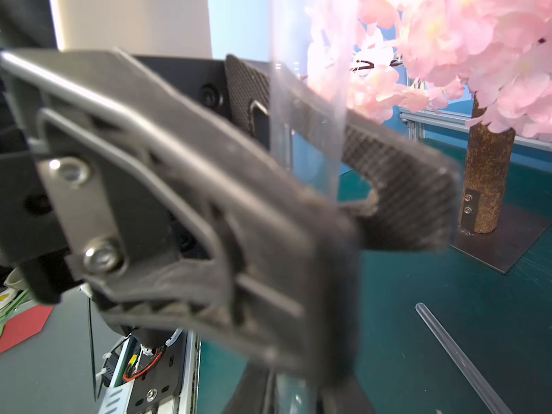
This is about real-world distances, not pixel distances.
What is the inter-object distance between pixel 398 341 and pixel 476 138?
11.21 inches

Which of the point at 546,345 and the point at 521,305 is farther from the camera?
the point at 521,305

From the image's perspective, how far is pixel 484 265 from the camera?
33.4cm

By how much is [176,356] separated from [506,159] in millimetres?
439

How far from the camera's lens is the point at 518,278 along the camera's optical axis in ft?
1.001

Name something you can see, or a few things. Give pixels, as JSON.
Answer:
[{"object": "clear tube", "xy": [461, 357]}]

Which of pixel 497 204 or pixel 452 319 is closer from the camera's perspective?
pixel 452 319

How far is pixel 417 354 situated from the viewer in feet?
0.916

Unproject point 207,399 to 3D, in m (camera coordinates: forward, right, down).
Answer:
(0.323, -0.088, 0.232)

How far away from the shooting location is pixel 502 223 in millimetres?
376

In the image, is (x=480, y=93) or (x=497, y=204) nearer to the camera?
(x=480, y=93)

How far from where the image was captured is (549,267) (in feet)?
0.991

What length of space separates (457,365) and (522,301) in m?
0.347

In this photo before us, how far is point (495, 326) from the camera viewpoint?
0.273 metres

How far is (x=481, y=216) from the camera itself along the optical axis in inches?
13.95

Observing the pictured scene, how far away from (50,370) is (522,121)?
706 millimetres

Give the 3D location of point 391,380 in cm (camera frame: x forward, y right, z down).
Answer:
(27.0, 13.4, 18.6)

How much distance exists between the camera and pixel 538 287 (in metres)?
0.289
